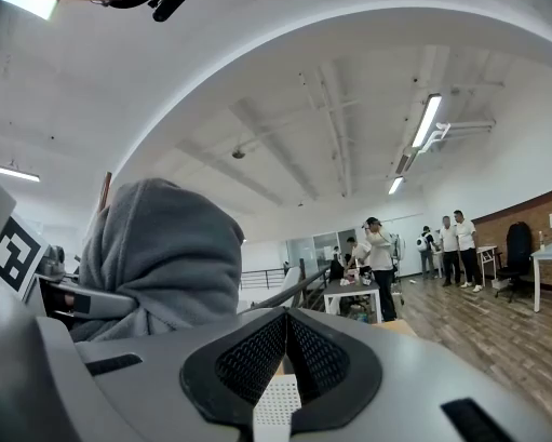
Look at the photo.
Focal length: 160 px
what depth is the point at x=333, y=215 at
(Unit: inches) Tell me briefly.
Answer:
The distance from the camera to the point at x=333, y=215 is 222.1 inches.
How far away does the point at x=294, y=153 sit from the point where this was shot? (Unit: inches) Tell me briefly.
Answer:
Along the camera's viewing axis, the point at x=294, y=153 is 138.6 inches out.
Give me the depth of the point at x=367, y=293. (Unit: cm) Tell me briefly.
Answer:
From the viewpoint of this photo, the point at x=367, y=293 is 181.8 centimetres away.
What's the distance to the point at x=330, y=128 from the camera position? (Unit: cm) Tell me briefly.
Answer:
From the viewpoint of this photo, the point at x=330, y=128 is 260.3 centimetres away.
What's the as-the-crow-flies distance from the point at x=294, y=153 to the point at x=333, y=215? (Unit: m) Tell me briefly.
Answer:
The distance separating the point at x=294, y=153 and the point at x=333, y=215 is roughly 2.992 metres.
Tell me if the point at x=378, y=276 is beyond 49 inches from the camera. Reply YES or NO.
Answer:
YES
